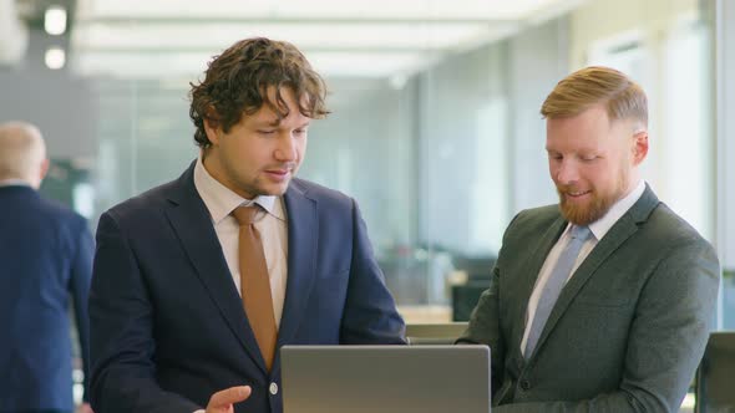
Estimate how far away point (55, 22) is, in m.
7.92
